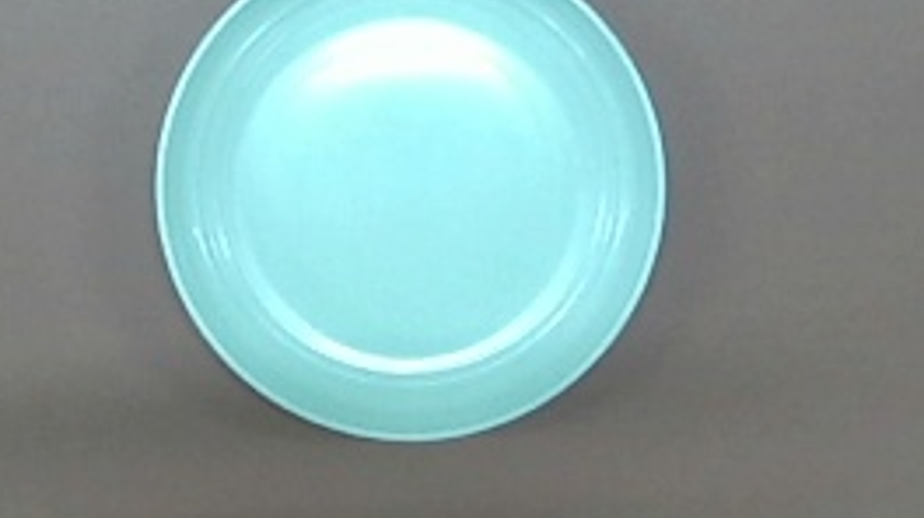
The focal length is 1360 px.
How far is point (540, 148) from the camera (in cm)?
54.7
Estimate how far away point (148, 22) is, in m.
0.543
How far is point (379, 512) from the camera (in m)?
0.563
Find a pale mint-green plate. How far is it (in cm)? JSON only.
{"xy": [411, 148], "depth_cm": 54.6}
